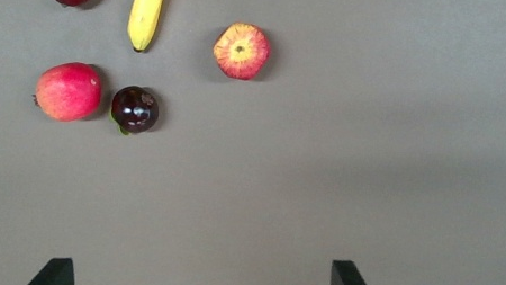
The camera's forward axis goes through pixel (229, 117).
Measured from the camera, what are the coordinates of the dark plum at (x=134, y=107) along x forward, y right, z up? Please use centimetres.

(54.9, -12.0, 1.2)

